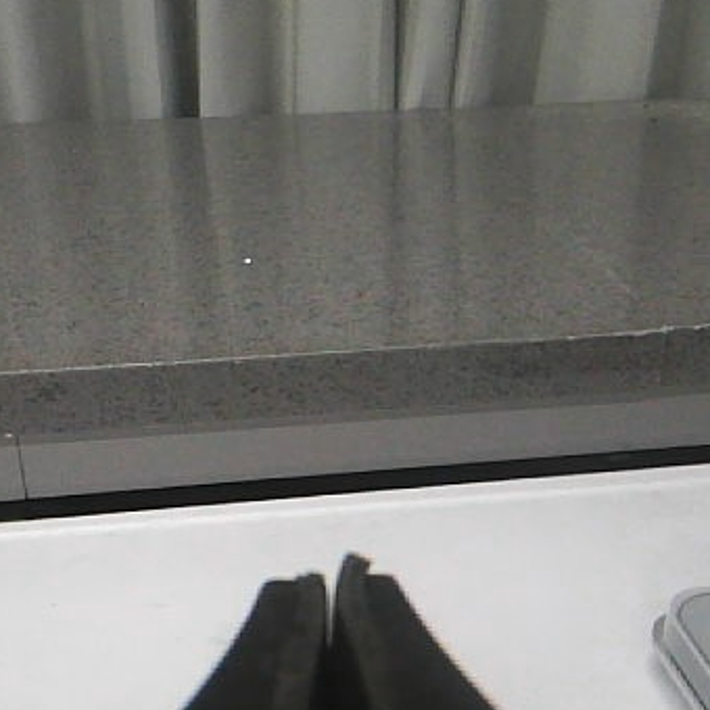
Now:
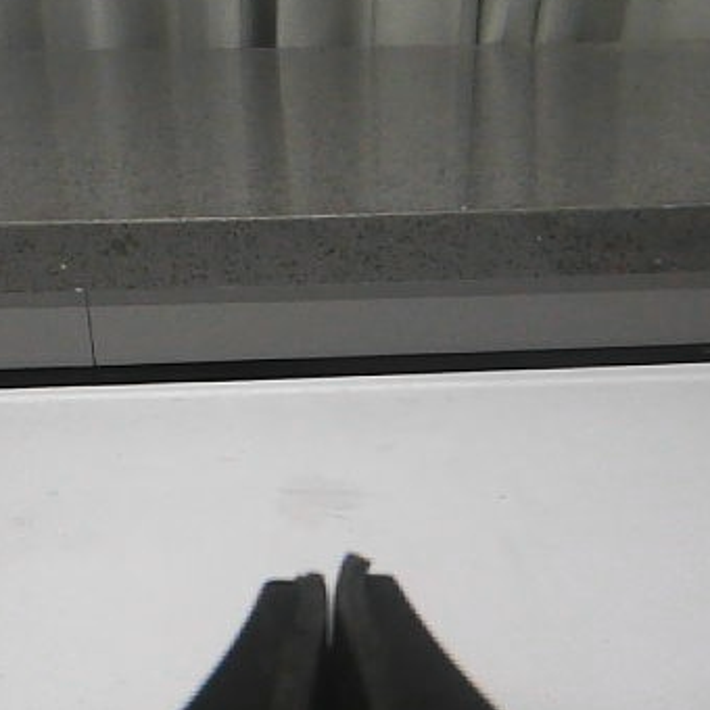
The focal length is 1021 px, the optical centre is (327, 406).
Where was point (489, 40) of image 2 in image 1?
[408, 105]
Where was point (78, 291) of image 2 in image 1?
[8, 436]
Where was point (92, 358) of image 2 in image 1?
[24, 492]
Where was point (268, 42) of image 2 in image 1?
[191, 110]
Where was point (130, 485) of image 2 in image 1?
[65, 643]
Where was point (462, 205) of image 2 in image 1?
[378, 341]
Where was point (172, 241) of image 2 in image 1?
[99, 386]
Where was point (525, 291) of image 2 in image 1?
[441, 415]
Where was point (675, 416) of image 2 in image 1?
[583, 538]
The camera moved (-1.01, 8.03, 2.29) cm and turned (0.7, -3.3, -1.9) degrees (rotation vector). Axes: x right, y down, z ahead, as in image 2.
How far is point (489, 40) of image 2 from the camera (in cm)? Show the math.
Match in image 1: (408, 105)
Lens distortion: small
With the camera's turn undone = (408, 105) rotated by (-0.7, 3.3, 1.9) degrees = (477, 120)
Disparity in y = 120 − 40 = 80 px
Pixels from centre = 120 − 406 = -286 px
Depth = (focal length × move down − pixels from centre × move ahead) ÷ disparity = (1021 × 8.03 − (-286) × 2.29) ÷ 80 = (8198.63 − (-654.94)) ÷ 80 = 8853.57 ÷ 80 = 110.7 cm
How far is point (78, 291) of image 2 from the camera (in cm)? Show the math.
Match in image 1: (8, 436)
Lens distortion: small
With the camera's turn undone = (8, 436) rotated by (-0.7, 3.3, 1.9) degrees = (70, 438)
Disparity in y = 438 − 291 = 147 px
Pixels from centre = 438 − 406 = 32 px
Depth = (focal length × move down − pixels from centre × move ahead) ÷ disparity = (1021 × 8.03 − 32 × 2.29) ÷ 147 = (8198.63 − 73.28) ÷ 147 = 8125.35 ÷ 147 = 55.3 cm
